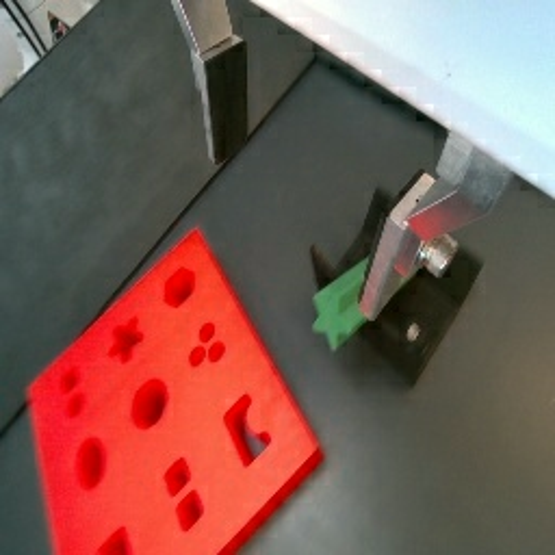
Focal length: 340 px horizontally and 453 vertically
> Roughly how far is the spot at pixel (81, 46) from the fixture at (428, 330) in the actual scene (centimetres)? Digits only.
46.8
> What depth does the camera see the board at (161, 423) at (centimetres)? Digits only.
31.8
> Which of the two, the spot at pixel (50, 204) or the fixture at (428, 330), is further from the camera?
spot at pixel (50, 204)
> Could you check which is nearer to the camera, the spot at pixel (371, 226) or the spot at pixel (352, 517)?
spot at pixel (352, 517)
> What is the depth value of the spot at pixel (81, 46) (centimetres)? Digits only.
41.1
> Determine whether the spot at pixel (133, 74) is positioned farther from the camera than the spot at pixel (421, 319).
yes
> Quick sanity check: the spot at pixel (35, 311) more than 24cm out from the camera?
yes
